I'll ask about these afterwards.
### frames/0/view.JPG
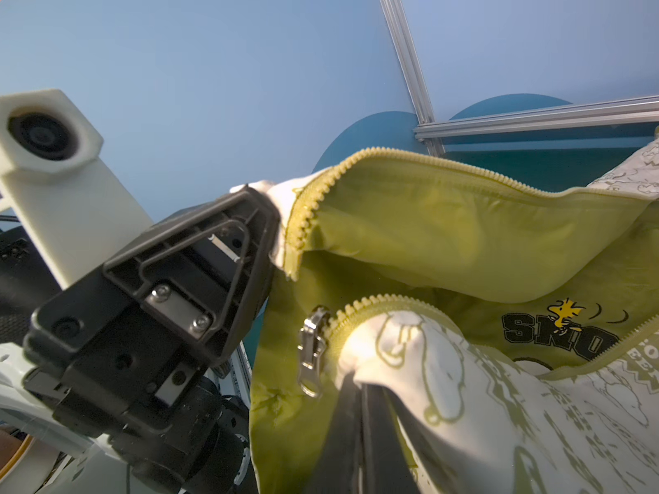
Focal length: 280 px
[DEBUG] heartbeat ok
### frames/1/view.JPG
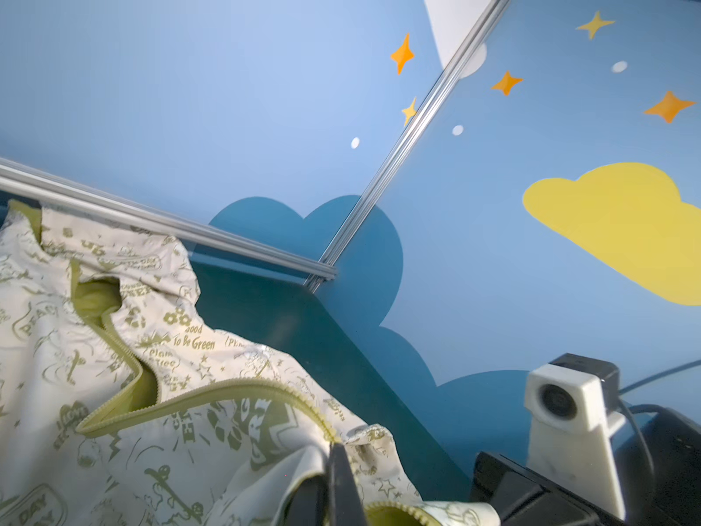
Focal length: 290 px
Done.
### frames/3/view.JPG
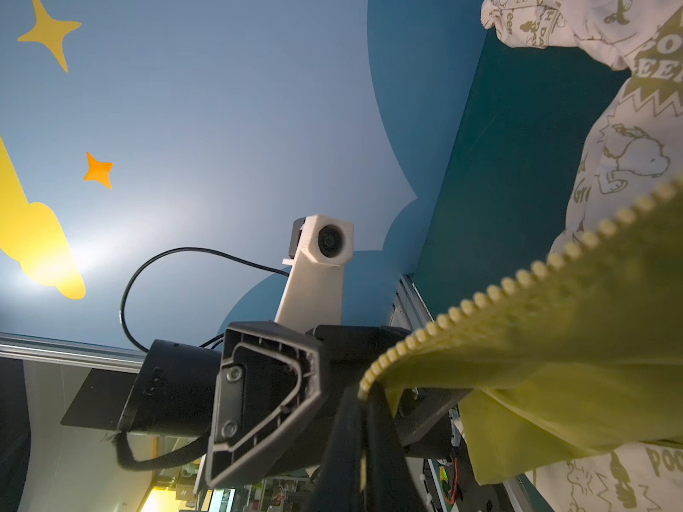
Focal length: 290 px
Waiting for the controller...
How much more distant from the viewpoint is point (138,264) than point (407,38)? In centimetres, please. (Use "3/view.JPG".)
Point (138,264) is farther by 13.9 centimetres.

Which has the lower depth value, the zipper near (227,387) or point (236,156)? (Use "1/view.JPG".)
The zipper near (227,387) is closest.

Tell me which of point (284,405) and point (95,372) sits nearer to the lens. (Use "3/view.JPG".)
Point (284,405), by the look of it.

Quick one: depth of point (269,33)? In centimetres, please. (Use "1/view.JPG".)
Estimated at 50.0 centimetres.

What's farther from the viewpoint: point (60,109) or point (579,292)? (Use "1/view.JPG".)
Looks like point (579,292).

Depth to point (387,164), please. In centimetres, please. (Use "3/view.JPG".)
55.5 centimetres or so.

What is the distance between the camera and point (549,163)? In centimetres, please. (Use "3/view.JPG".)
Around 27.2 centimetres.

